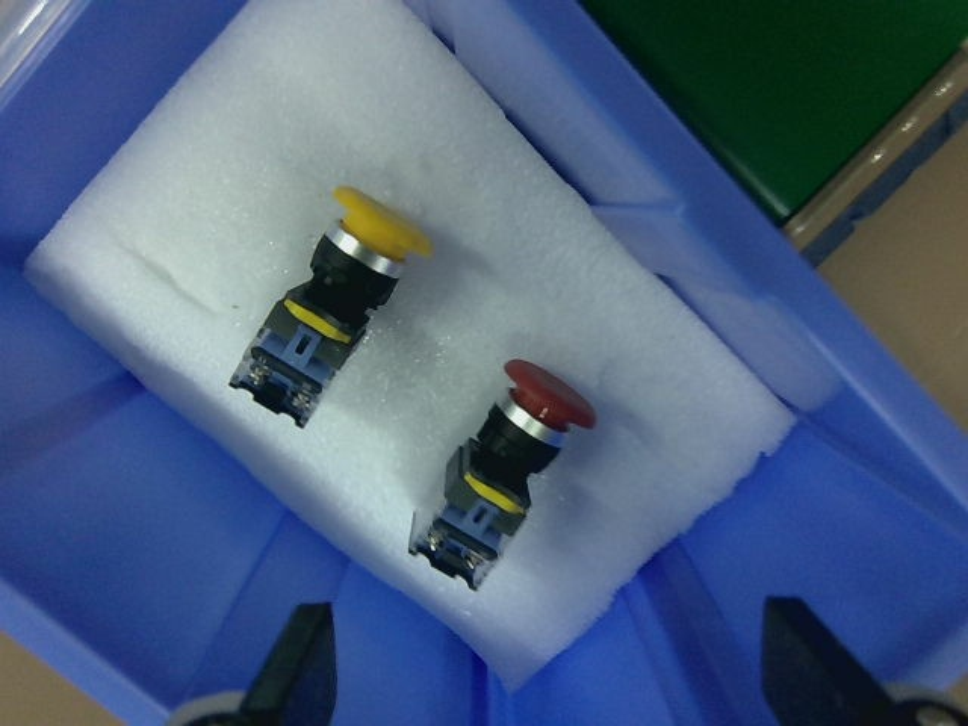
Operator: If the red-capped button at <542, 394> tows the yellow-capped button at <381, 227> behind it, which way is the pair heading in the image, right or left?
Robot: Right
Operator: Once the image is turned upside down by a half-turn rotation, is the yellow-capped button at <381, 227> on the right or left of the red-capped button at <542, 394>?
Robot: Right
